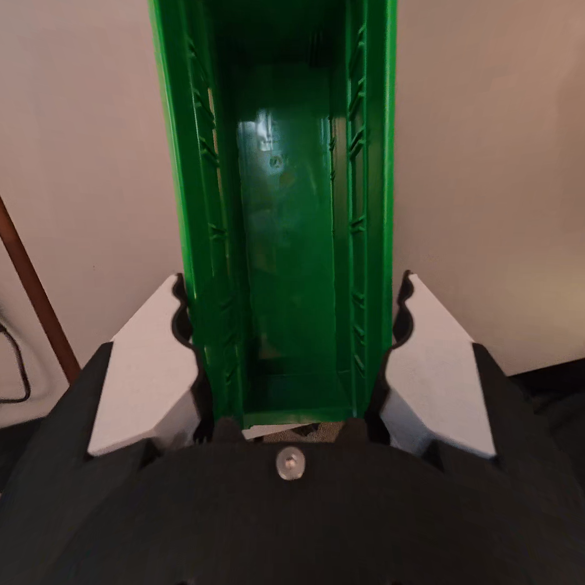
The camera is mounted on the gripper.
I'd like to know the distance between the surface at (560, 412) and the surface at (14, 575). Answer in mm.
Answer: 432mm
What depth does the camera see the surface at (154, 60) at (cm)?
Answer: 21.9cm
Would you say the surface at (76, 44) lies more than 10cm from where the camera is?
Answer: yes
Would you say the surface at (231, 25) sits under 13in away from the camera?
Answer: yes
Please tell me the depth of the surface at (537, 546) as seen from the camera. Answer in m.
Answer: 0.042m
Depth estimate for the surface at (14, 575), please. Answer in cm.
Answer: 4.0cm
